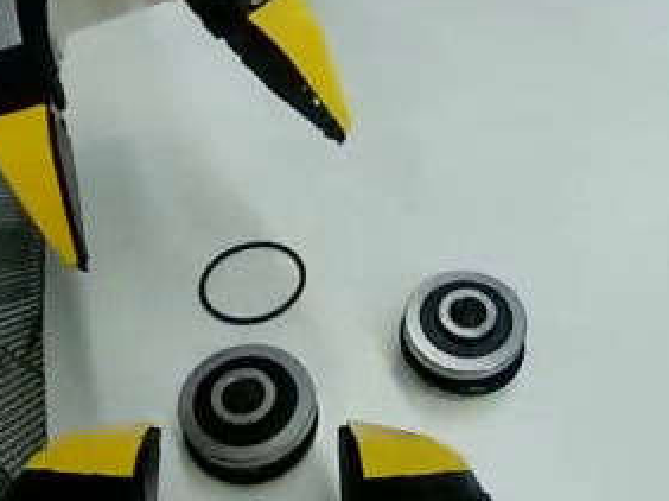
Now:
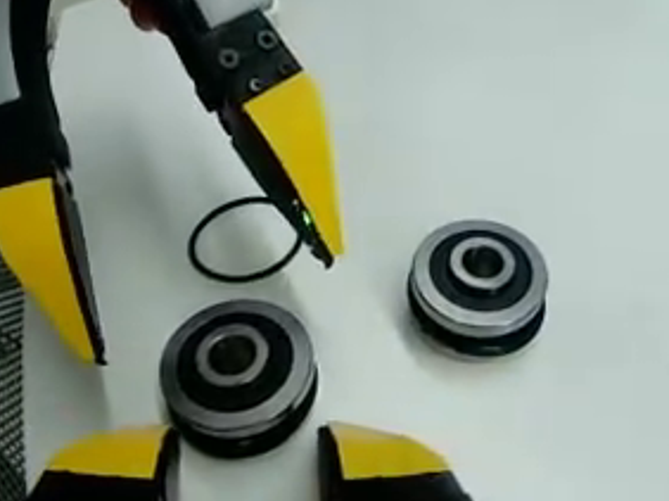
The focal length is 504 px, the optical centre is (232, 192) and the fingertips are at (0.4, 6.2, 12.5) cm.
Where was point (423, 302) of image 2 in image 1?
[413, 348]
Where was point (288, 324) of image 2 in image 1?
[292, 367]
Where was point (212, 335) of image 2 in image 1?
[225, 378]
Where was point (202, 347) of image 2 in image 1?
[216, 388]
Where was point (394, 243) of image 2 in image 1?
[389, 287]
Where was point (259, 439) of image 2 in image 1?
[267, 469]
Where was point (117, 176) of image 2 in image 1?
[124, 214]
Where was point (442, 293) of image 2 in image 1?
[431, 340]
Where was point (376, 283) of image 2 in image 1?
[371, 325]
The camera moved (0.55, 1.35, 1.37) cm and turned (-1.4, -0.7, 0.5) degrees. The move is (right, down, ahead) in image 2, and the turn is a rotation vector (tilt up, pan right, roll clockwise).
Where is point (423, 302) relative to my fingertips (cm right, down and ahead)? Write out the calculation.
Match in image 1: (413, 348)
Lens distortion: too large to triangulate
Depth by eye ~ 13.2 cm
Right of the camera ~ 5.4 cm
Down from the camera ~ 3.1 cm
From the fingertips = (right, down, depth) - fingertips = (5.4, 3.1, 13.2) - (0.4, 6.2, 12.5) = (5.0, -3.1, 0.7) cm
Between the fingers? no
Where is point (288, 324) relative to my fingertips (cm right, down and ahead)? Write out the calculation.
Match in image 1: (292, 367)
Lens distortion: too large to triangulate
Depth by eye ~ 13.4 cm
Right of the camera = (x - centre x) * depth / focal length = (288 - 232) * 13.4 / 504 = 1.5 cm
Down from the camera = (y - centre y) * depth / focal length = (324 - 192) * 13.4 / 504 = 3.5 cm
From the fingertips = (right, down, depth) - fingertips = (1.5, 3.5, 13.4) - (0.4, 6.2, 12.5) = (1.1, -2.7, 0.9) cm
Between the fingers? no
